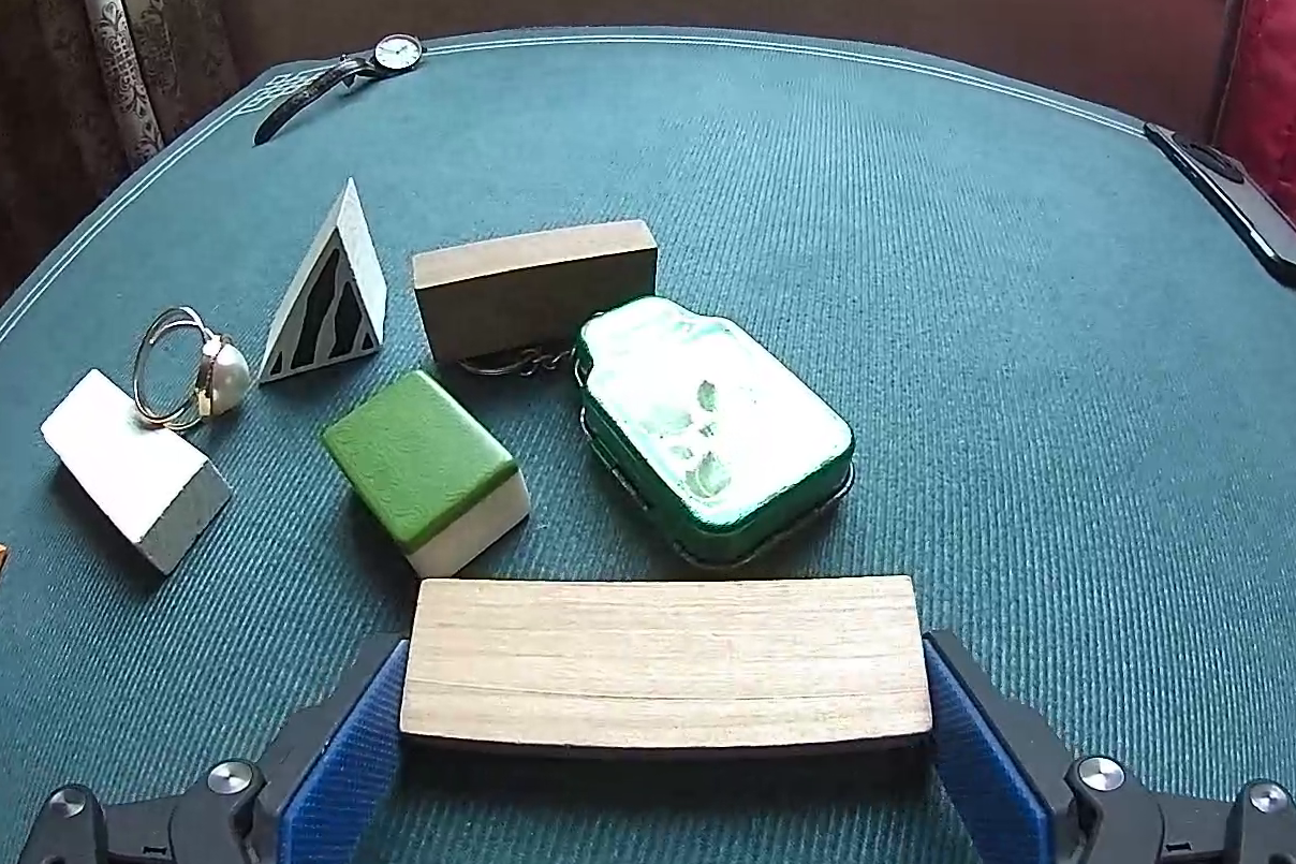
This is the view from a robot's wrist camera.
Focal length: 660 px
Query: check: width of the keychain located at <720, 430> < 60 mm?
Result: yes
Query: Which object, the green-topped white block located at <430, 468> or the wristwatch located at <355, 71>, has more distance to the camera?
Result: wristwatch
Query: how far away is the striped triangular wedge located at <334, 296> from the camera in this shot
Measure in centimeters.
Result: 15.6
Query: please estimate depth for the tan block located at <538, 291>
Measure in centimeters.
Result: 15.4
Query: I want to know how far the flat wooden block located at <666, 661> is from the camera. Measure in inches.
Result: 4.1
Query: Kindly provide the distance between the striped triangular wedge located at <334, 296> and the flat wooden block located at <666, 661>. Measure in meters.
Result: 0.127
